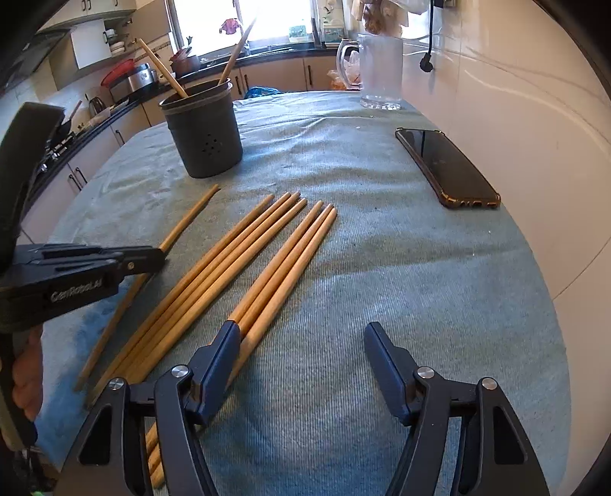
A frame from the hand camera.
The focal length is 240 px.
1. how much further back is the spot at 415,213 compared to the spot at 466,387
Measure in inches. Format: JSON
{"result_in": 4.4}
2. Which of the spot at 379,175 and the spot at 484,255 is at the front, depth-wise? Format: JSON
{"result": "spot at 484,255"}
3. Which is more close to camera, the spot at 251,240 or the spot at 191,193? Format: JSON
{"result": "spot at 251,240"}
4. How far back from the lens is the spot at 185,212 in inches? Format: JSON
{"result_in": 8.1}
